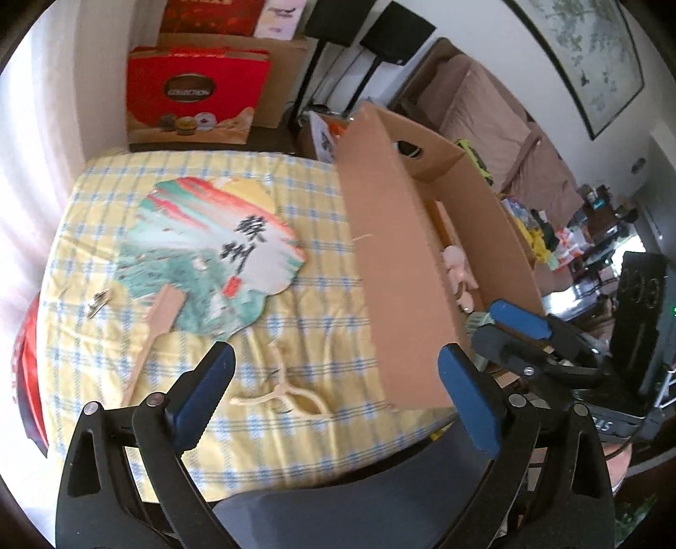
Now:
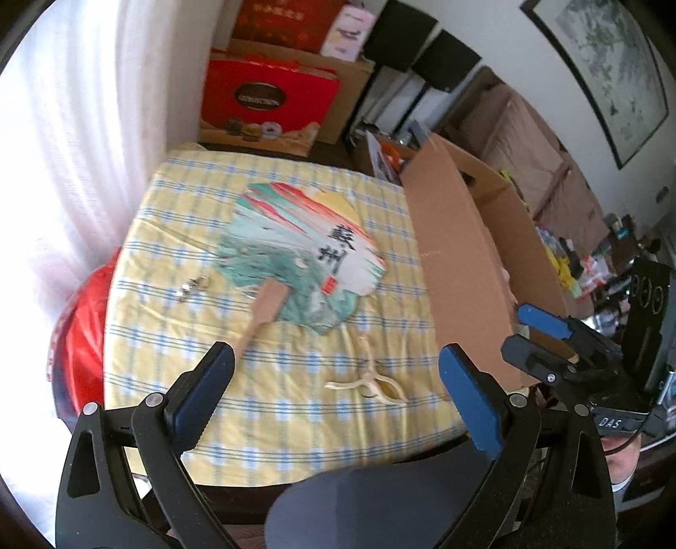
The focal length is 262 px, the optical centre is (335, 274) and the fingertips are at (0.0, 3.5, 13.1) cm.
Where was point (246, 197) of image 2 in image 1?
[150, 198]
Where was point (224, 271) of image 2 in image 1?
[123, 282]
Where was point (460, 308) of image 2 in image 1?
[394, 300]
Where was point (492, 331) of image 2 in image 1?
[432, 325]
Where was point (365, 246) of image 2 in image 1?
[280, 236]
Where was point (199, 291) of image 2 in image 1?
[104, 305]
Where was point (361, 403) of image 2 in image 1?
[275, 418]
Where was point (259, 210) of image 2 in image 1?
[161, 211]
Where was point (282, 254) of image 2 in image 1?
[181, 257]
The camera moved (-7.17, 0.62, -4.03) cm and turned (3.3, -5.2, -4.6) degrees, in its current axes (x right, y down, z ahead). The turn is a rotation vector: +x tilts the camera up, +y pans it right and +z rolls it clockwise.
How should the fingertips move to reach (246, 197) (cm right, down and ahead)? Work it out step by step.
Match in image 1: (150, 198)
Lens distortion: too large to triangulate
Depth ~ 29.8 cm
Right of the camera ~ -10.8 cm
Down from the camera ~ -9.4 cm
From the fingertips = (right, down, depth) - fingertips = (-10.8, -9.4, 29.8) - (0.0, 3.5, 13.1) = (-10.8, -12.9, 16.7) cm
Between the fingers? no
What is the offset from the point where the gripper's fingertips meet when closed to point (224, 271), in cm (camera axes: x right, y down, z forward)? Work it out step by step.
Match in image 1: (123, 282)
Lens distortion: too large to triangulate
Depth ~ 24.4 cm
Right of the camera ~ -11.0 cm
Down from the camera ~ -0.3 cm
From the fingertips = (right, down, depth) - fingertips = (-11.0, -0.3, 24.4) - (0.0, 3.5, 13.1) = (-11.0, -3.8, 11.3) cm
Between the fingers? no
